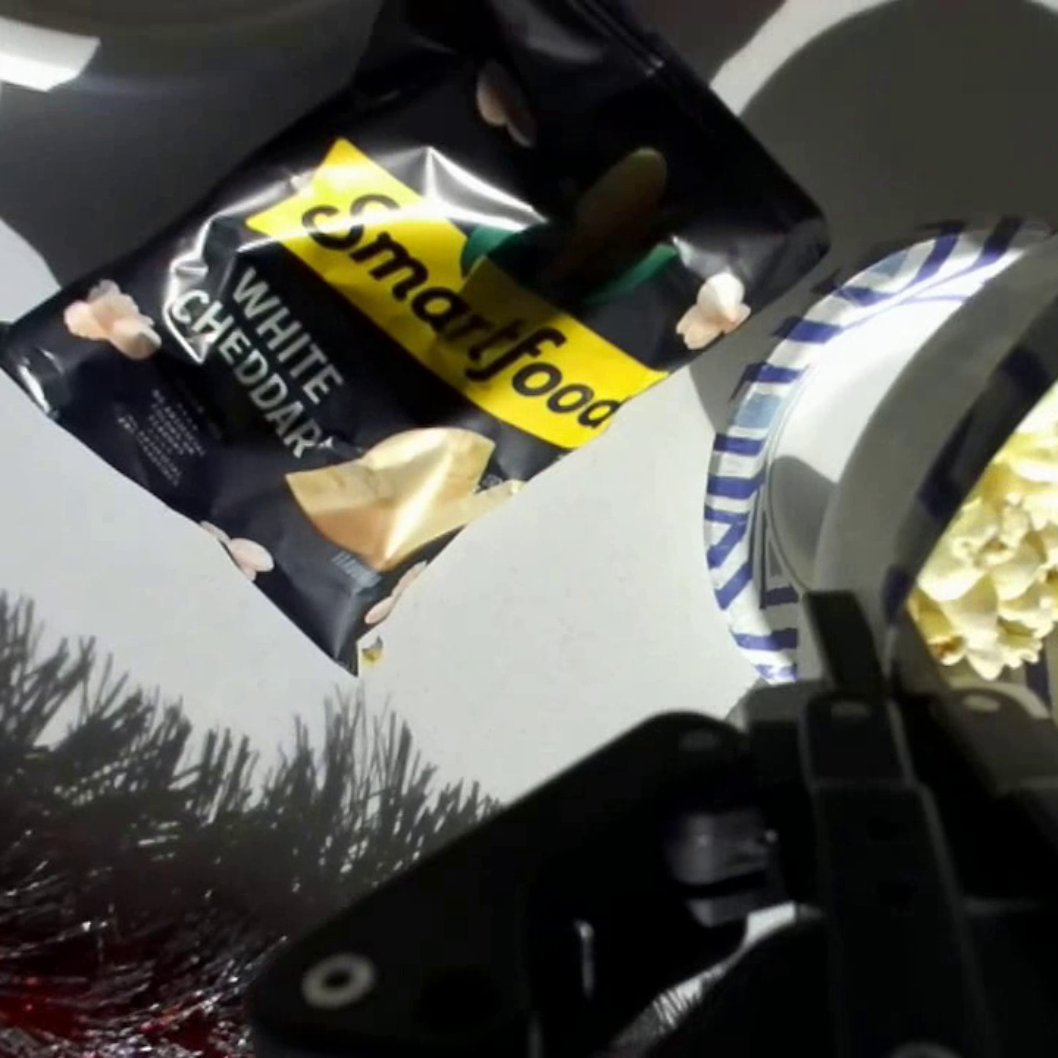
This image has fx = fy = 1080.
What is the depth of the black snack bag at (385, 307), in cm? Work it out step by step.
Physical size ≈ 15.5 cm
Edge pixels: (162, 501), (677, 54)
Size in the image = √((677 - 162)² + (501 - 54)²) = 682 px
Distance = focal length × physical size / size in the image = 1080 × 15.5 / 682 = 24.5 cm
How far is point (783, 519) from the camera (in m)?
0.32
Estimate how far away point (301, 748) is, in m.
0.32
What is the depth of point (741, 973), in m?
0.09
